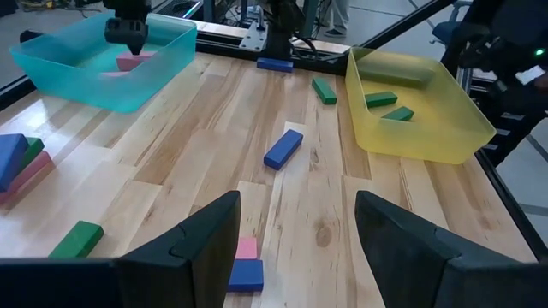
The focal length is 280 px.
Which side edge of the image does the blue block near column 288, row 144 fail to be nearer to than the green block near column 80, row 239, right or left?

left

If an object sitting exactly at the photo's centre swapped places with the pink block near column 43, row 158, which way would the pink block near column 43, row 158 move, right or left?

right

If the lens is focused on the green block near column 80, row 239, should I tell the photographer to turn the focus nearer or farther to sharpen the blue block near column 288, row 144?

farther

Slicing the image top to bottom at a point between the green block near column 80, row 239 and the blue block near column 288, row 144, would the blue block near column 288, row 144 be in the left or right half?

right

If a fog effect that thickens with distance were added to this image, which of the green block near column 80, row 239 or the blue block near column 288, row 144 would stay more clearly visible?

the green block

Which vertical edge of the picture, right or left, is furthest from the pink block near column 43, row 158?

right

